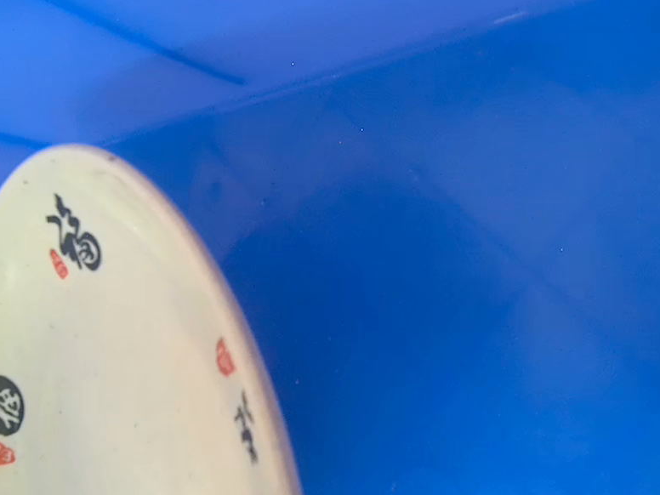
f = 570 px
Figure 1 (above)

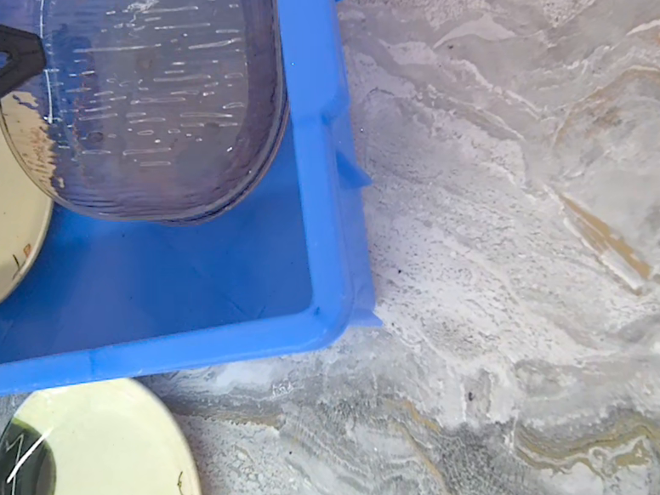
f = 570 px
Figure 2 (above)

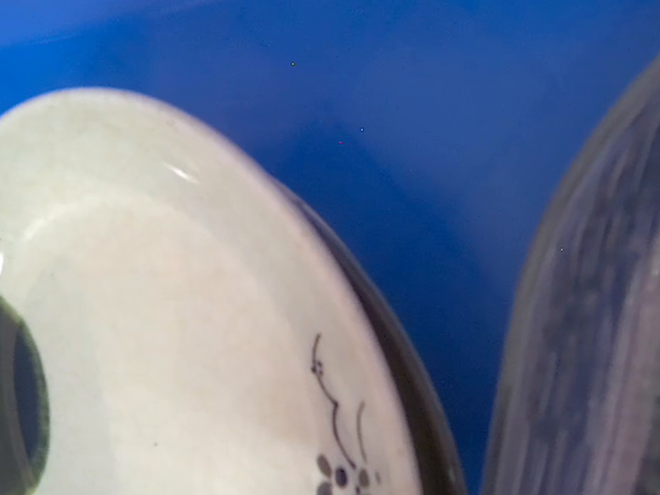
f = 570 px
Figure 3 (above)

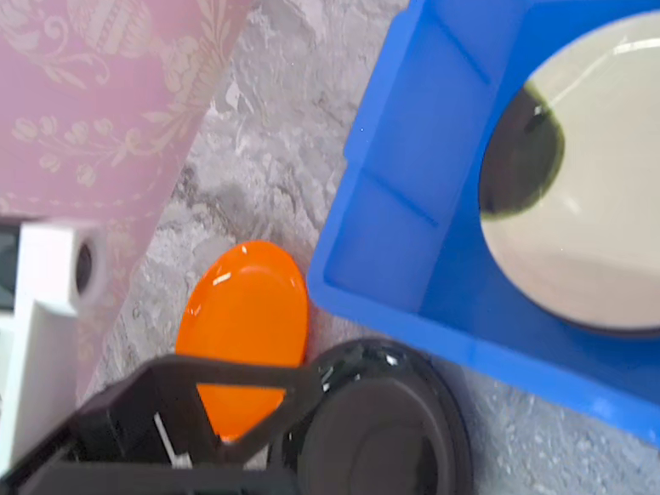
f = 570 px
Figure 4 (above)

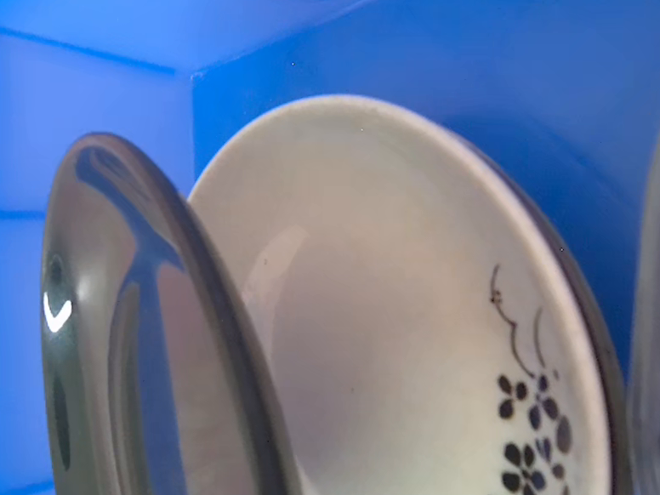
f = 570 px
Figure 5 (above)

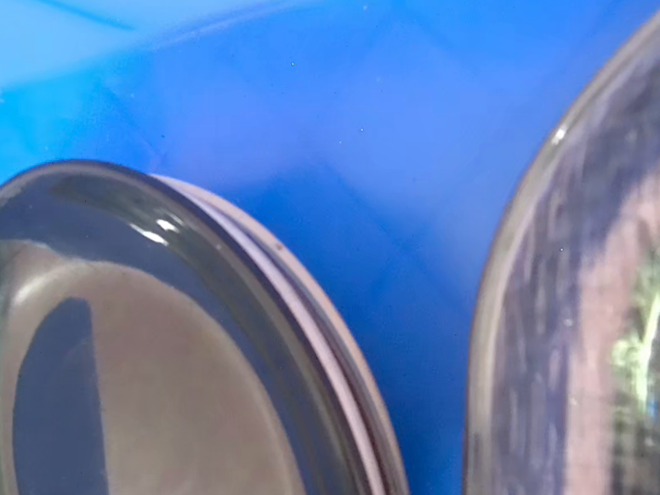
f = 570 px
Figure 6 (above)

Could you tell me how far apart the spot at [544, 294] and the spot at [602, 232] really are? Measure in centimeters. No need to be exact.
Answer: It's about 1 cm.
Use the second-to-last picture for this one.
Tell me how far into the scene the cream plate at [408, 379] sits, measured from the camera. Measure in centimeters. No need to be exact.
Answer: 16 cm, roughly.
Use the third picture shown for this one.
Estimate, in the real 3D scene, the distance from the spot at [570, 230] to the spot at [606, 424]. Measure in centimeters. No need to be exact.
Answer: I get 3 cm.
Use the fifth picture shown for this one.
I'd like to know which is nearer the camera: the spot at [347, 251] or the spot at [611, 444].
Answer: The spot at [611, 444], I think.
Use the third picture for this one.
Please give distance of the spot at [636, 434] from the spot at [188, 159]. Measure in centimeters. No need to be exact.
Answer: I'd say 8 cm.
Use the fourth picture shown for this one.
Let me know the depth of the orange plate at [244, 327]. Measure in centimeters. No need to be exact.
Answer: About 46 cm.
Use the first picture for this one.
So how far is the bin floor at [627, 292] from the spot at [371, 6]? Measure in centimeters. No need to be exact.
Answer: Best guess: 8 cm.
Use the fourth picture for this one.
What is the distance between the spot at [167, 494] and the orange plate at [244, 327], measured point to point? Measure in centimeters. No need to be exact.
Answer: About 30 cm apart.
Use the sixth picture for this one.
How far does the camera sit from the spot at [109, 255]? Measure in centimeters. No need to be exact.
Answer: Looks like 12 cm.
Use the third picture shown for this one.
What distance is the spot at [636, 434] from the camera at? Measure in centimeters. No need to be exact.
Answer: Its depth is about 9 cm.
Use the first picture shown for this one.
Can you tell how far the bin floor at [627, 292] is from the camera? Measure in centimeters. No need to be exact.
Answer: 12 cm or so.
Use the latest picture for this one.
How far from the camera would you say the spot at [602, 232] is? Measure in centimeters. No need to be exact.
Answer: That's 8 cm.
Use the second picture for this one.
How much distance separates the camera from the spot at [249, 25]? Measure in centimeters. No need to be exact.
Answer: 29 cm from the camera.
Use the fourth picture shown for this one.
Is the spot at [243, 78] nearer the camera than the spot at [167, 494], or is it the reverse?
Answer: The spot at [167, 494].
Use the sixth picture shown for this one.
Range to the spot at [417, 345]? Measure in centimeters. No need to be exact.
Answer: The camera is 12 cm from the spot at [417, 345].
